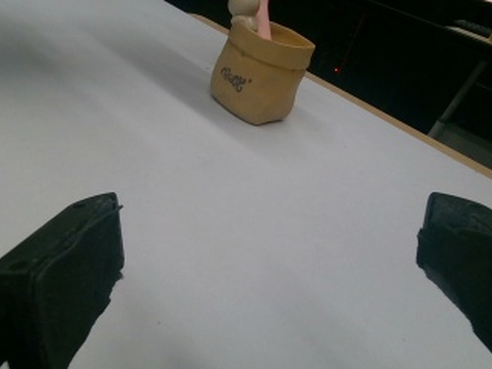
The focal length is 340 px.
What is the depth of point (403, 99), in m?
1.59
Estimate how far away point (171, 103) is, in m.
0.30
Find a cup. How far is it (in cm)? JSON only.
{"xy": [260, 73], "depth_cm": 28.5}
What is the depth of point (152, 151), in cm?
23.8
